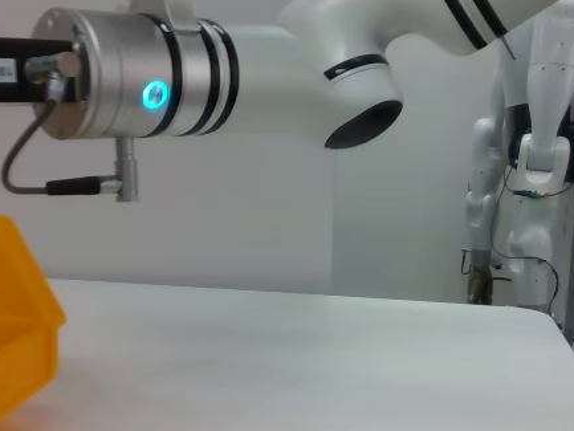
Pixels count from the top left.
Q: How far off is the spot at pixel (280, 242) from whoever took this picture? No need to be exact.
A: 78cm
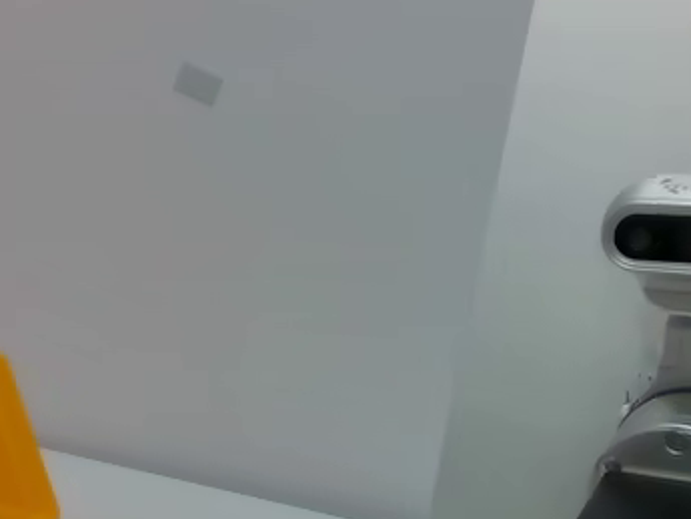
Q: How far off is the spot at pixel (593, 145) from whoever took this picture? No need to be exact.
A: 241cm
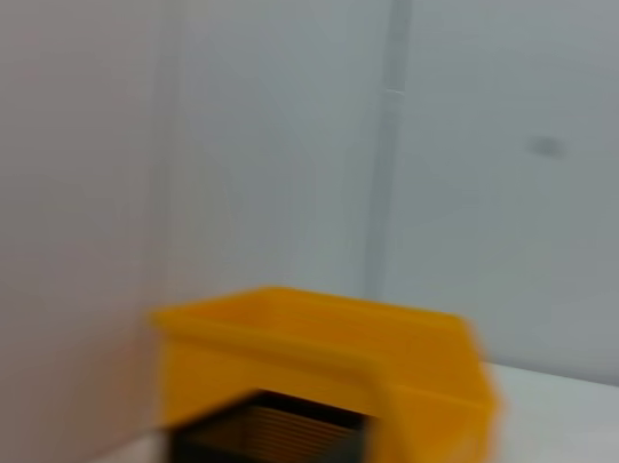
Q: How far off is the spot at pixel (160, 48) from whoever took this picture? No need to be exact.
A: 52cm
